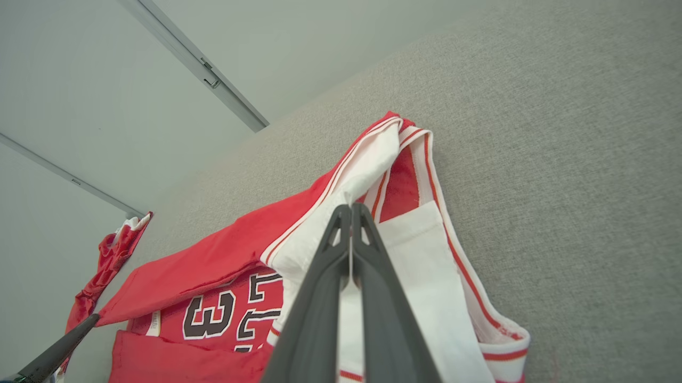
Depth reading at the surface at x=234, y=290?

9.8 in.

Quick one: depth of the surface at x=346, y=39?

25.0 in.

nearer the camera? the surface at x=441, y=76 or the surface at x=463, y=274

The surface at x=463, y=274.

Tell me the distance between the camera and the surface at x=59, y=221.

41.1 in.

what depth is the surface at x=511, y=316 at

5.3 in.

What's the camera's distance to the surface at x=468, y=38?

11.2 in.

